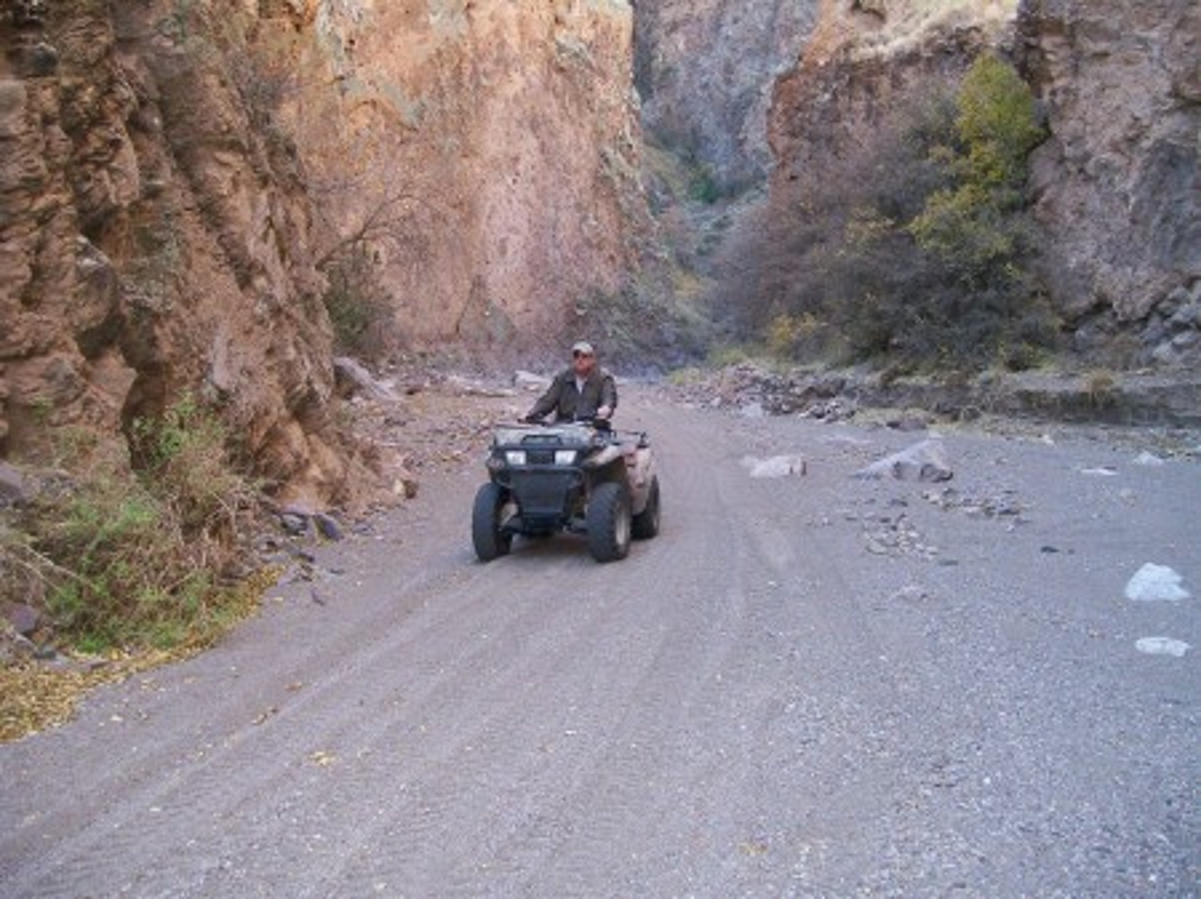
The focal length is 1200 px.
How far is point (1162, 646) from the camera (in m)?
6.432
